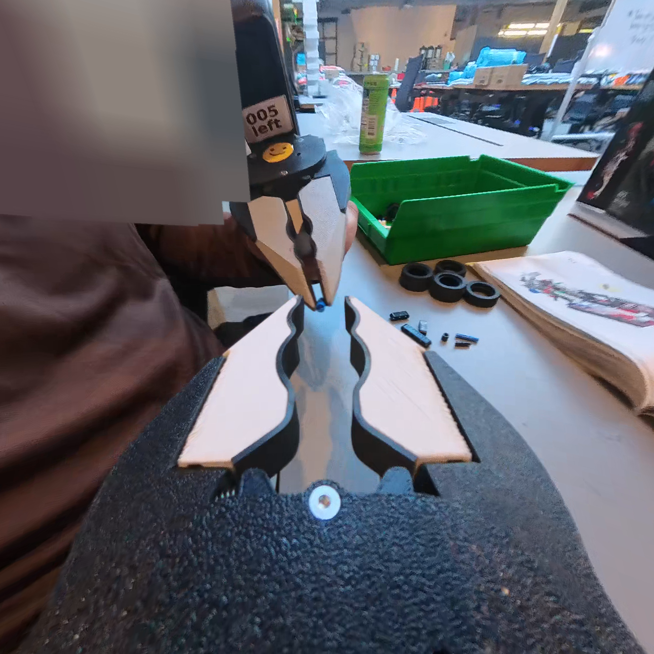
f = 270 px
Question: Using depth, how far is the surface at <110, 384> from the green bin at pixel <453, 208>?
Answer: 43.4 cm.

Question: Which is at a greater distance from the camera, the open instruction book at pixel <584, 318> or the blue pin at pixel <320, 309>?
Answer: The open instruction book.

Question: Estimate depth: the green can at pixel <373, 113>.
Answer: 62.4 cm.

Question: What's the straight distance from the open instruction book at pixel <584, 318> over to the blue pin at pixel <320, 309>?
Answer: 31.5 cm.

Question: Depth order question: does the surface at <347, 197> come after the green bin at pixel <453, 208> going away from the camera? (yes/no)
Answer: No.

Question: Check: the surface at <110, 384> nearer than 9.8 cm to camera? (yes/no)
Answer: No.

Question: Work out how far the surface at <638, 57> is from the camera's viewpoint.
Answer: 210.0 cm.

